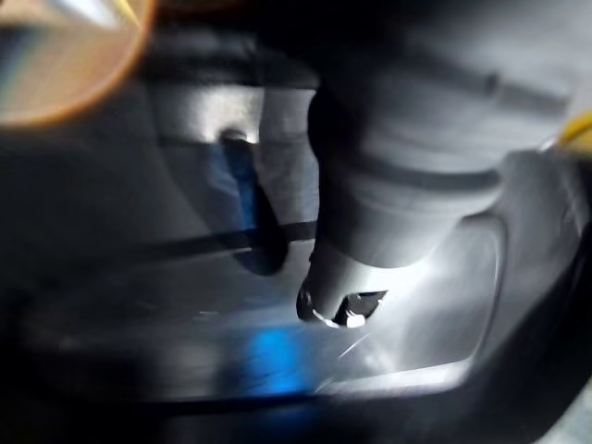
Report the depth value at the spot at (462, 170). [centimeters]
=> 6 centimeters
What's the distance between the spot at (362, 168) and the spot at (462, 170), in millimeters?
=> 23 millimeters
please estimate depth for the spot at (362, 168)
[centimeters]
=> 6 centimeters
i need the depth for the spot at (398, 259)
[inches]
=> 3 inches
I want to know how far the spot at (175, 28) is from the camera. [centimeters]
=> 12 centimeters
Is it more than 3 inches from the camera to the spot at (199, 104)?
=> yes
